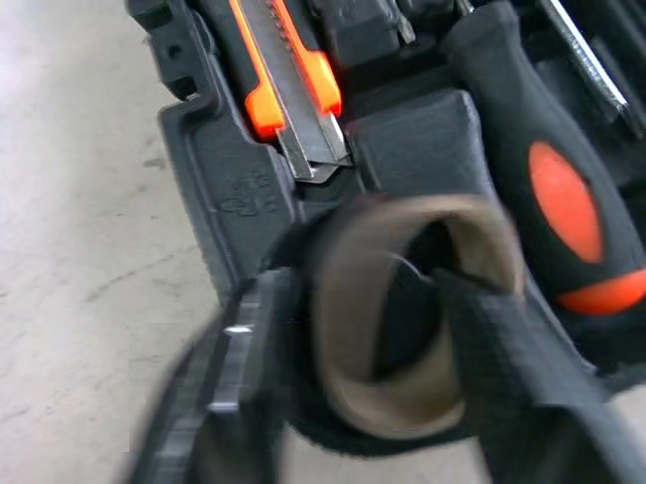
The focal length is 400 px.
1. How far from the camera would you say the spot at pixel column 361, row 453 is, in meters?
Roughly 0.083 m from the viewpoint.
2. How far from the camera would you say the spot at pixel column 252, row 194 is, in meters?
Roughly 0.109 m from the viewpoint.
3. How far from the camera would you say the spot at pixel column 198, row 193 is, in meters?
Roughly 0.107 m from the viewpoint.
